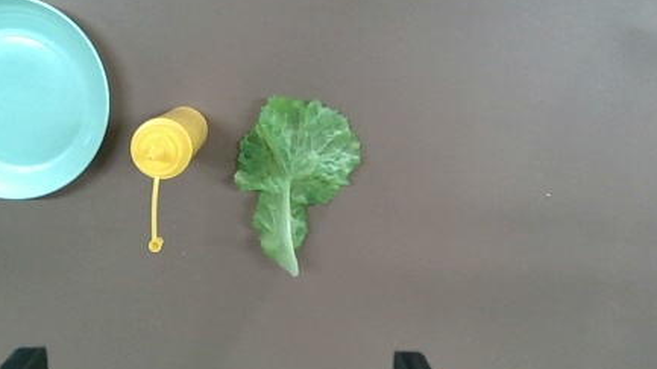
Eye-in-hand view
1. If the arm carries something sideways from the yellow squeeze bottle at (169, 145) to the green lettuce leaf, which direction does it move across the picture, right or left?
Right
2. If a vertical line swept across the image from right to left, which would it hit last: the yellow squeeze bottle at (169, 145) or the green lettuce leaf?
The yellow squeeze bottle
